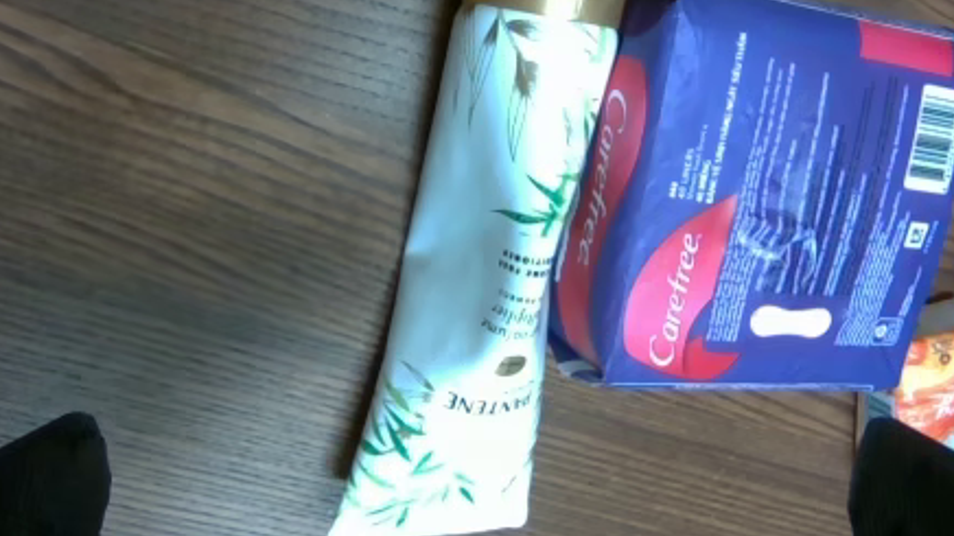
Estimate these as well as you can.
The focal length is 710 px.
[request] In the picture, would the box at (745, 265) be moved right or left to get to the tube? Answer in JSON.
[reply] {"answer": "left"}
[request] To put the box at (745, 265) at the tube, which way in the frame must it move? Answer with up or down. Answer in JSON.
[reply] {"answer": "down"}
